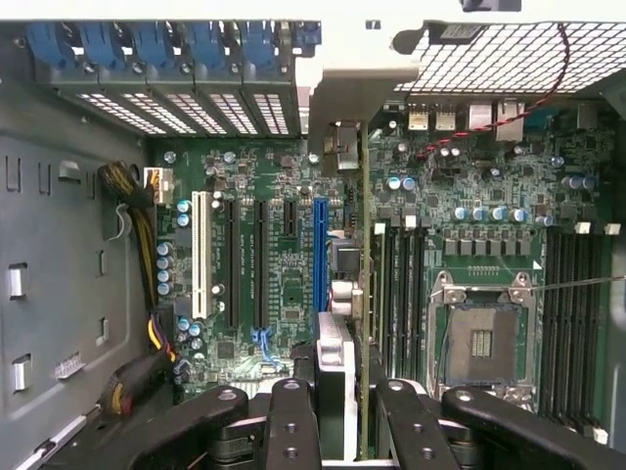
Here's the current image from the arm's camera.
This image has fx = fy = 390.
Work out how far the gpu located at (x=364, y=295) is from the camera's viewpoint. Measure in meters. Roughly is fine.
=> about 0.12 meters
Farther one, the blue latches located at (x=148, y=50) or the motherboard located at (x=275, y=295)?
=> the motherboard
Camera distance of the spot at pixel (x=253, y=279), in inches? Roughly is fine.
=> about 11 inches
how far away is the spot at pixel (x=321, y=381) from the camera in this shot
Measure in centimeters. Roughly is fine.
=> about 12 centimeters
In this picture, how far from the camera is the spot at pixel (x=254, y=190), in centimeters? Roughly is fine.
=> about 27 centimeters
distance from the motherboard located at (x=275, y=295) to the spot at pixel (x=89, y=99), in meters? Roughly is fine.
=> about 0.16 meters
